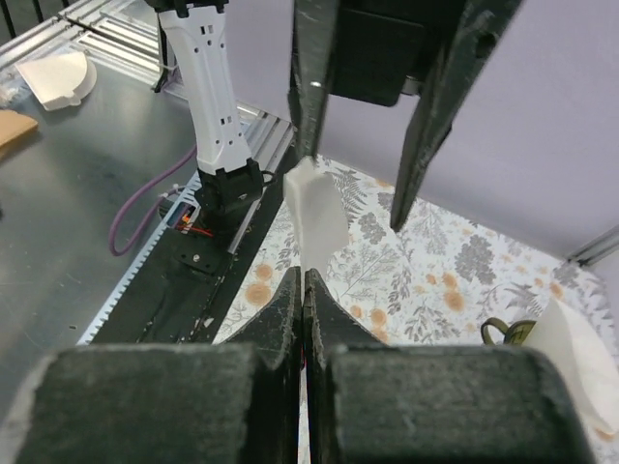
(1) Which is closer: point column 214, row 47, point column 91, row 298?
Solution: point column 214, row 47
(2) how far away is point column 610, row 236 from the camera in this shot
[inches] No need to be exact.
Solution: 32
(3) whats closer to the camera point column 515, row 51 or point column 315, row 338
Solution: point column 315, row 338
